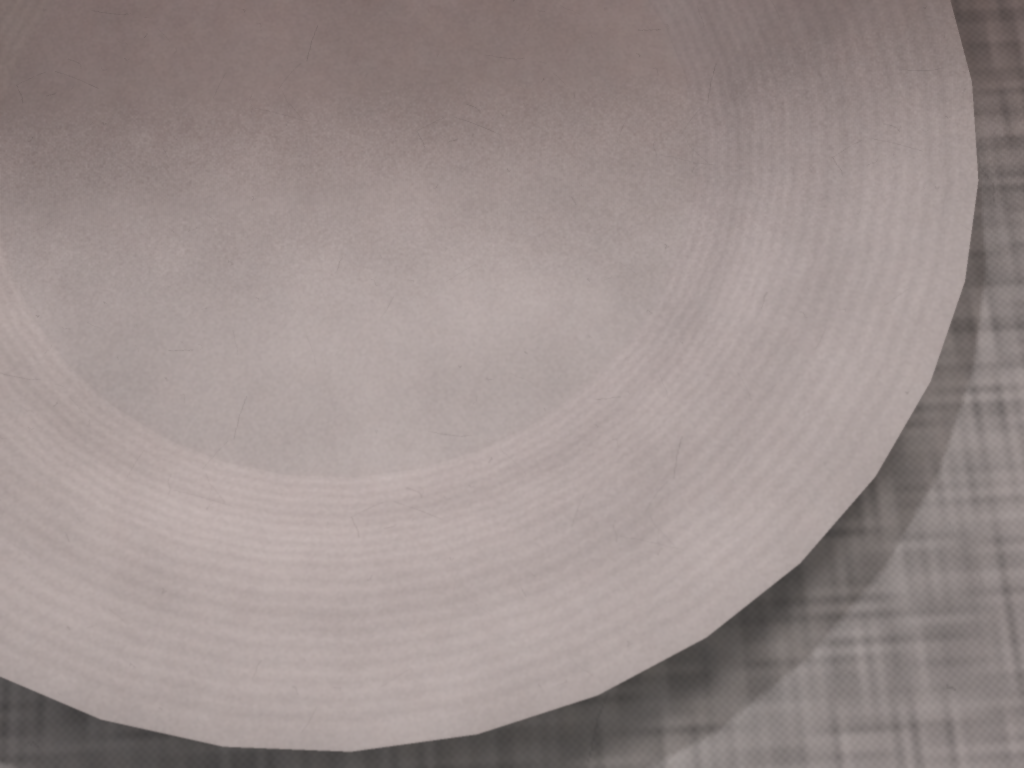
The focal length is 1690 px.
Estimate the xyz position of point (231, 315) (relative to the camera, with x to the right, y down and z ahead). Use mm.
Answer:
(-48, -12, 292)

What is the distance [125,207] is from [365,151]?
0.04 m

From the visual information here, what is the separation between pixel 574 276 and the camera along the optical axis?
11.63 inches

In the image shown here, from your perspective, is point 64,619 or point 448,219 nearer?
point 64,619

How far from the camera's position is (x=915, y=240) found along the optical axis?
0.938 feet

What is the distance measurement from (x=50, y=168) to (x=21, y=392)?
0.04 metres

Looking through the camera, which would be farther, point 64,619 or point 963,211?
point 963,211

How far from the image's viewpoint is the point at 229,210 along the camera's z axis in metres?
0.30

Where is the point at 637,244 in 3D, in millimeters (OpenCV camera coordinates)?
(22, -24, 298)

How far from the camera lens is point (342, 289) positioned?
294 millimetres

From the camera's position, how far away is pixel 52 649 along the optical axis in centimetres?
26.0

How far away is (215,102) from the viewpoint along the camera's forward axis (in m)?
0.31

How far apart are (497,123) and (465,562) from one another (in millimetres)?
83

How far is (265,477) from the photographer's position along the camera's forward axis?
0.925ft

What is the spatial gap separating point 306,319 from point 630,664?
3.27 inches

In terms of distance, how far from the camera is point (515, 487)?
10.96 inches

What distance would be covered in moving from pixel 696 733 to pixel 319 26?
5.68 inches

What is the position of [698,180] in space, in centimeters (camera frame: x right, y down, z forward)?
(3.3, -3.6, 30.2)

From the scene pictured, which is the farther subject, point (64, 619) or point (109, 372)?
point (109, 372)

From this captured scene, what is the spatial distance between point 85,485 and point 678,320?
0.10 metres

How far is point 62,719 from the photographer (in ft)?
0.89
